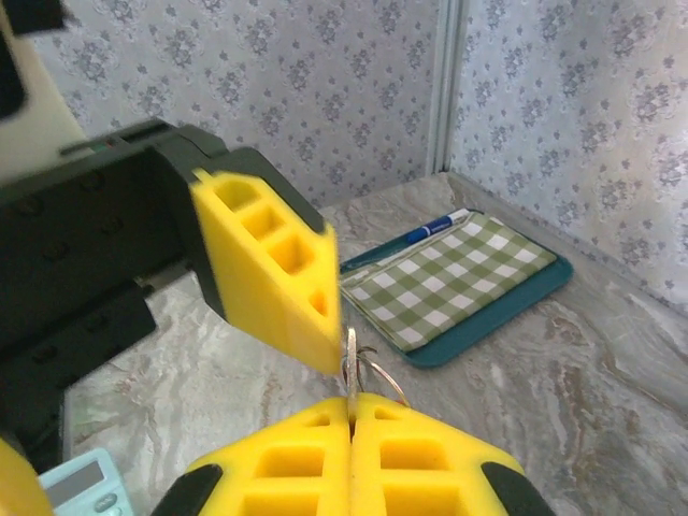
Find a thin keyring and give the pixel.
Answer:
[388,377]

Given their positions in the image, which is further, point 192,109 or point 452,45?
point 452,45

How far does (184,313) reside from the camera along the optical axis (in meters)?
0.587

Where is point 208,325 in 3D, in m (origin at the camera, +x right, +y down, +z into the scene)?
(-0.186, 0.090, 0.569)

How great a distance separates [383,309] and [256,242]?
46.4cm

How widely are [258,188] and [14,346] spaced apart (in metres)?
0.084

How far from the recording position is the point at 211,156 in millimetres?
124

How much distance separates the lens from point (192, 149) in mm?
124

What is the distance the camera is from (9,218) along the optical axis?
10.4cm

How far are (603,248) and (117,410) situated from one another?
701 millimetres

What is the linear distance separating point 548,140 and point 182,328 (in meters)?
0.625

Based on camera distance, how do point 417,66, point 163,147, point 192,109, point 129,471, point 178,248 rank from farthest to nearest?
point 417,66 → point 192,109 → point 129,471 → point 178,248 → point 163,147

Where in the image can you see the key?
[350,360]

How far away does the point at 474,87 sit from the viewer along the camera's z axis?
2.550 feet

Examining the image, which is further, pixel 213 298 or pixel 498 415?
pixel 498 415

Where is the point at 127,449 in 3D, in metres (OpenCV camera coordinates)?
(-0.228, 0.200, 0.435)

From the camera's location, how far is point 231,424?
453 mm

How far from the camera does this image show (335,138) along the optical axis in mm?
790

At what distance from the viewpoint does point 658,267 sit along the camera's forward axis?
1.876 feet
